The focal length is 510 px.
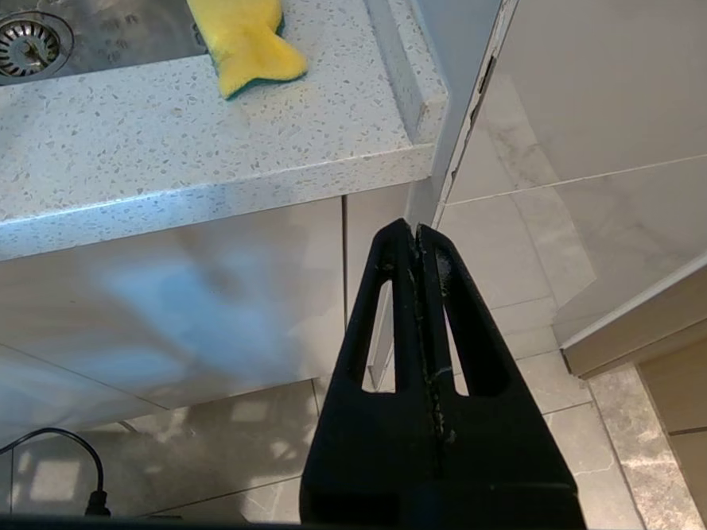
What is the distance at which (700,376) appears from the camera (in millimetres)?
839

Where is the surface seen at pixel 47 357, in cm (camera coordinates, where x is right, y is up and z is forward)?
(-34.8, -10.6, 58.7)

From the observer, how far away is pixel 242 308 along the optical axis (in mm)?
574

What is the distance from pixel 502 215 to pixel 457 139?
0.136 m

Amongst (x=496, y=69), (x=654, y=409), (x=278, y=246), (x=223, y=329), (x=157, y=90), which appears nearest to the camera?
(x=496, y=69)

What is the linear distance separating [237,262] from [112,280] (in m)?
0.105

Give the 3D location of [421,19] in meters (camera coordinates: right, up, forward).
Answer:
(0.044, 0.157, 0.325)

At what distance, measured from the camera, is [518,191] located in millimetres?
375

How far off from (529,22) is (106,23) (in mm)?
582

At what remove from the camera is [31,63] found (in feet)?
1.969

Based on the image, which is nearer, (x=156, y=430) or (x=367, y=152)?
(x=367, y=152)

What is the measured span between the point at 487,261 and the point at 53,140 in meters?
0.377

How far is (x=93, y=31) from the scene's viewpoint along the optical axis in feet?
2.035

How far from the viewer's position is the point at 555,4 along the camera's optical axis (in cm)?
22.0

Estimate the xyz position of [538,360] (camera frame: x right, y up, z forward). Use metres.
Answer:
(0.385, -0.198, 1.050)

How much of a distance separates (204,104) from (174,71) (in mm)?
35

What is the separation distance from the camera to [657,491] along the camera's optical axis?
0.955 metres

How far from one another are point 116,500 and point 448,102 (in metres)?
0.995

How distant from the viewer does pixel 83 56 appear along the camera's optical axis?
60.6cm

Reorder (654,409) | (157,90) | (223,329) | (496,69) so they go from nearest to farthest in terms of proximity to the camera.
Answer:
1. (496,69)
2. (157,90)
3. (223,329)
4. (654,409)

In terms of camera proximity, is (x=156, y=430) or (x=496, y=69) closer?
(x=496, y=69)

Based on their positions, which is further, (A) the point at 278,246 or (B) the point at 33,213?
(A) the point at 278,246

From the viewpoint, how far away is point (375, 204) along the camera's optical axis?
1.333 feet
